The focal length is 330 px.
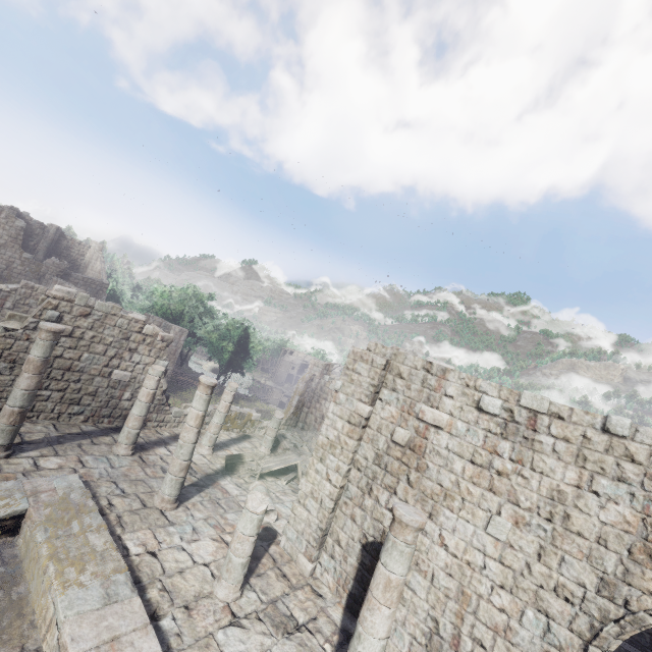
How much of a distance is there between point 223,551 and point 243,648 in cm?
268

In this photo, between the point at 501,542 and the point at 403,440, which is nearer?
the point at 501,542

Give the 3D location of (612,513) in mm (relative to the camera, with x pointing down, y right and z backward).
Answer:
(3585, 5471, -6219)

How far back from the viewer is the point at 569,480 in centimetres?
672

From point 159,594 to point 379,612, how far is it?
15.6 feet

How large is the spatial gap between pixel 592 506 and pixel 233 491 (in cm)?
1080

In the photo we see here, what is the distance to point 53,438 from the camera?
11148mm

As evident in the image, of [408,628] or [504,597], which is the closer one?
[504,597]

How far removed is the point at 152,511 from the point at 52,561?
10.2ft

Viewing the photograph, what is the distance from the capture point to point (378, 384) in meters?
9.46

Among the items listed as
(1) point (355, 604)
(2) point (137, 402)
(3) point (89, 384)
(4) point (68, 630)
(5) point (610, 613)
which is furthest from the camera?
(3) point (89, 384)

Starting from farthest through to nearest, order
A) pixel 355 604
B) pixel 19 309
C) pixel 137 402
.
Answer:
pixel 19 309 → pixel 137 402 → pixel 355 604

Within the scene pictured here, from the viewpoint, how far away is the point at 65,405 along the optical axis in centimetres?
1253

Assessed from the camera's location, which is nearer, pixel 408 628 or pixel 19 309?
pixel 408 628

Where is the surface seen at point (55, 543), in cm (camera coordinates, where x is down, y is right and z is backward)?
(449, -559, -673)

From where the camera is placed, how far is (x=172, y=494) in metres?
9.70

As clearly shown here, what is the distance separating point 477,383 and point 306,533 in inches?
256

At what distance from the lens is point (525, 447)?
7.32 metres

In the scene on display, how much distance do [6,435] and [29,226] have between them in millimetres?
44971

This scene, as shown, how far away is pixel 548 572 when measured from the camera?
21.3 ft

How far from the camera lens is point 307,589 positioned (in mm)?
8680

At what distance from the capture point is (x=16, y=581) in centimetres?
636

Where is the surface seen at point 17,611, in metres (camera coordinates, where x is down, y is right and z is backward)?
(5.10, -5.50, -5.82)
